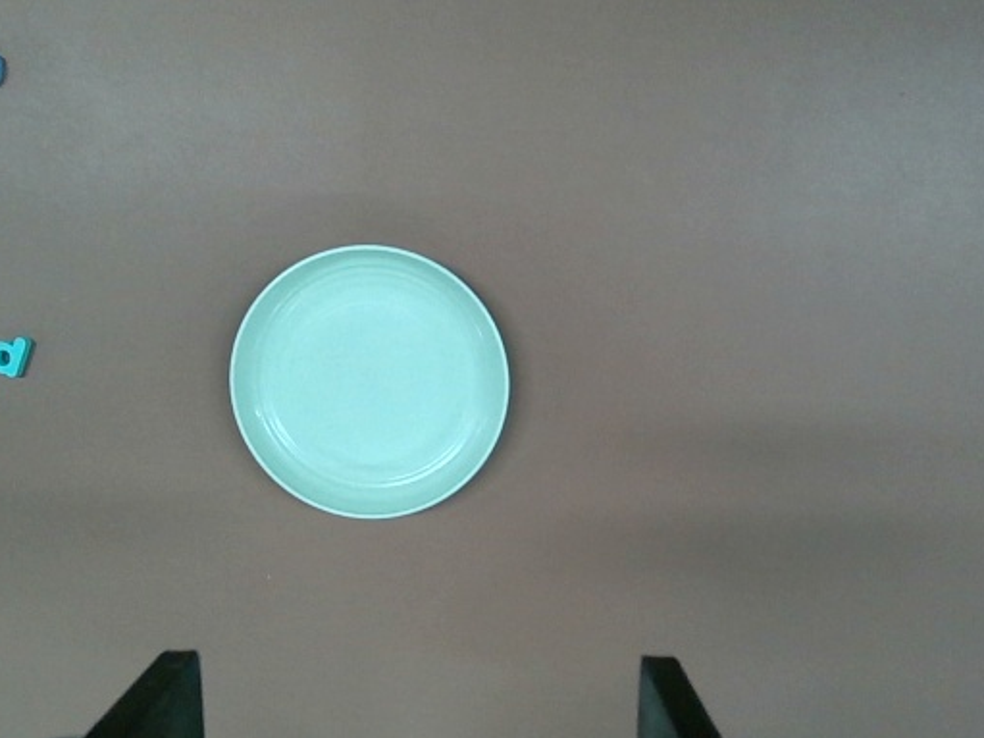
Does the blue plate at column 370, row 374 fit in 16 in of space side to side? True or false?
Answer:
True.
